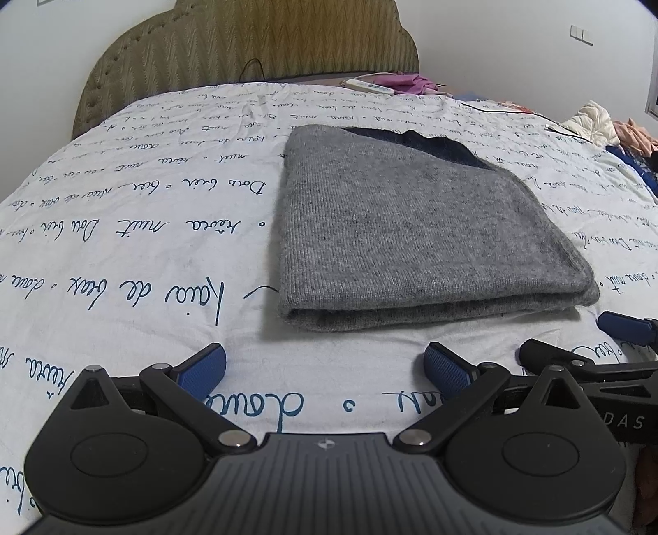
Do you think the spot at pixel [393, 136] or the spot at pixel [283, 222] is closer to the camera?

spot at pixel [283, 222]

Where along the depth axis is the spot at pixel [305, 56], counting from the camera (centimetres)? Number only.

105.7

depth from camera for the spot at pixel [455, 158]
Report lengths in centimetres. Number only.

26.1

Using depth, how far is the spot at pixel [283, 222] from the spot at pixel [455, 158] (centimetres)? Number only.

19.1

